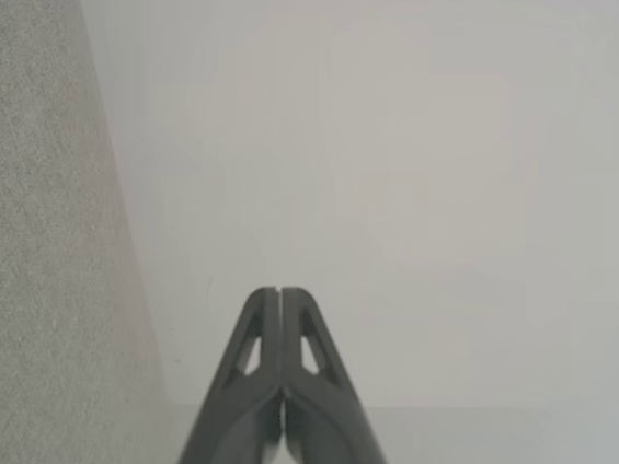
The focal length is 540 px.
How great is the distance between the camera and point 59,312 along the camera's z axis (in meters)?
0.273

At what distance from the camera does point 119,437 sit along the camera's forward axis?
1.212ft

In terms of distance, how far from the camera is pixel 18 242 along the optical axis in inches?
9.22

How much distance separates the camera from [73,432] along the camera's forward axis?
0.292 metres

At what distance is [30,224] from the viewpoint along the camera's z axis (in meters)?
0.244

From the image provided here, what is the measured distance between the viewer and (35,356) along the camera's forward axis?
24.8 centimetres

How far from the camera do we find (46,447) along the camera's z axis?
260 millimetres

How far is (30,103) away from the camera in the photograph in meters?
0.245

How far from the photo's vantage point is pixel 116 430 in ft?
1.181
